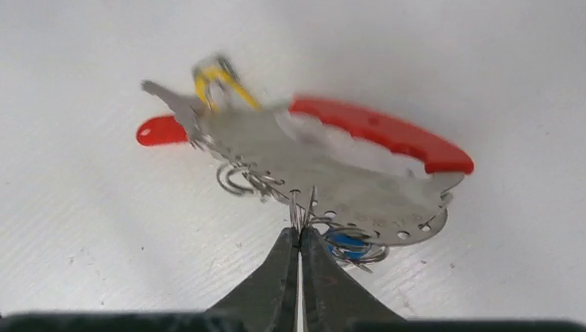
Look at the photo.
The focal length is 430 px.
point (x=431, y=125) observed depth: 255mm.
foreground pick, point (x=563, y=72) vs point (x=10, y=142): Point (x=563, y=72).
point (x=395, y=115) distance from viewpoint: 258mm.
